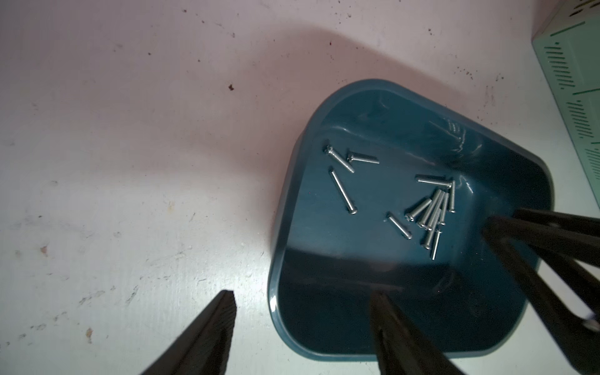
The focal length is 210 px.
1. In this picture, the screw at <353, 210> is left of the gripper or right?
right
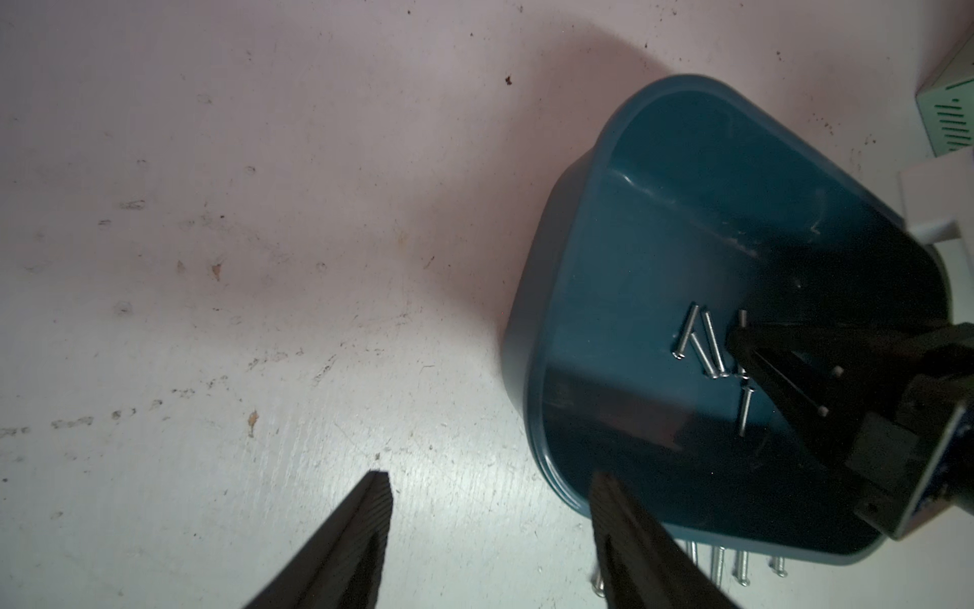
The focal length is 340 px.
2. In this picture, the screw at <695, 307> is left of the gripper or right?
right
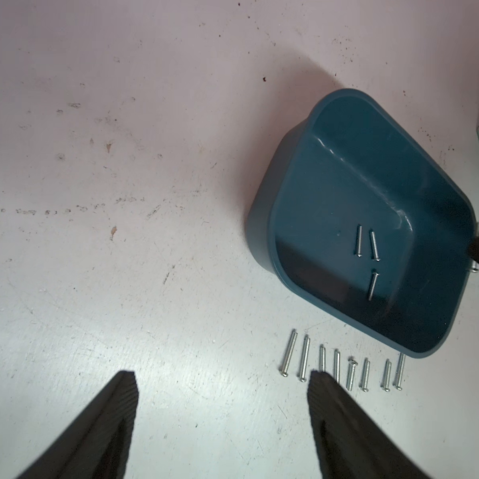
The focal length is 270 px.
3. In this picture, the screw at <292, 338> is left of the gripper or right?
right
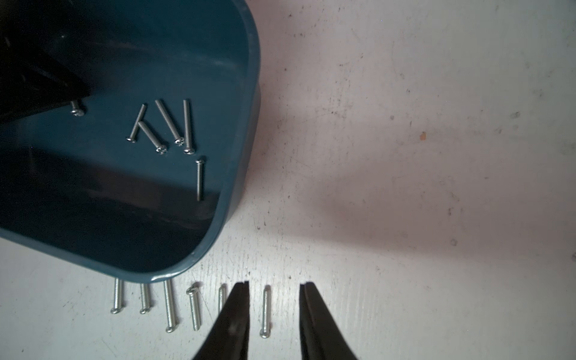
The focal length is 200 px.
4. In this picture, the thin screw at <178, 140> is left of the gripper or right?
left
